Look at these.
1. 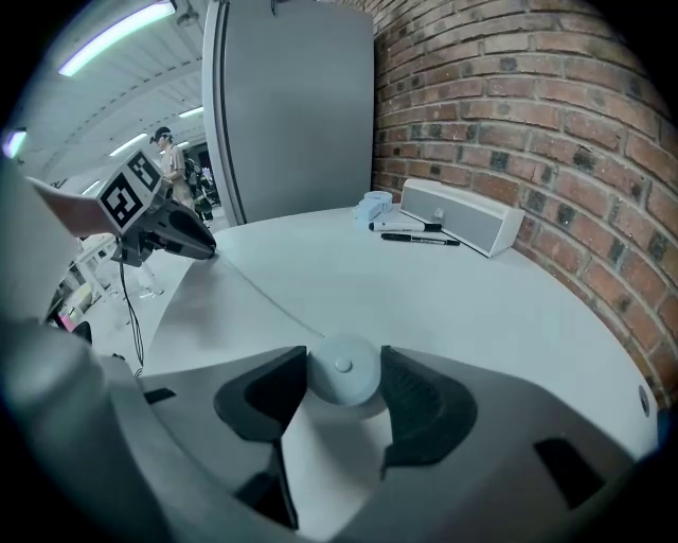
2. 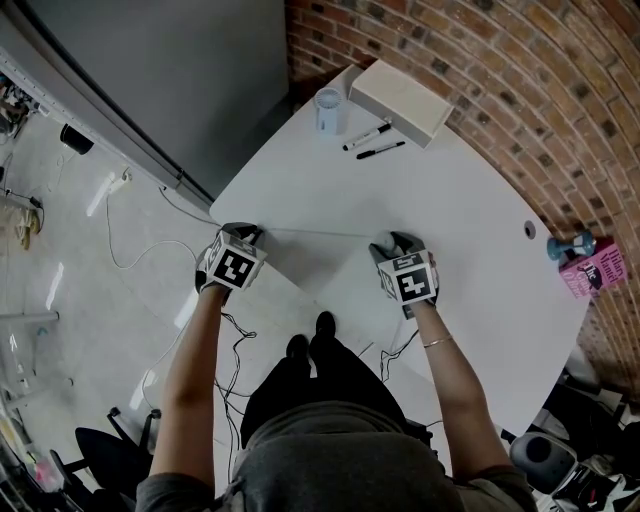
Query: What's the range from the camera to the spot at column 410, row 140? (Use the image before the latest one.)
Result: approximately 41.9 centimetres
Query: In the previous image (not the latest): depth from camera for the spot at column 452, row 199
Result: approximately 24.6 centimetres
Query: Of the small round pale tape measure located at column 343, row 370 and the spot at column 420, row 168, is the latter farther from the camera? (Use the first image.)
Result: yes
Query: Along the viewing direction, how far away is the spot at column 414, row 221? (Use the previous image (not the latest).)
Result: approximately 33.2 centimetres
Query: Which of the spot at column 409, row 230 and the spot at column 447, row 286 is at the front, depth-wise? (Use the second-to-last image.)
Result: the spot at column 447, row 286
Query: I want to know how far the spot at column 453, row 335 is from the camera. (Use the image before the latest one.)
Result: approximately 12.0 centimetres
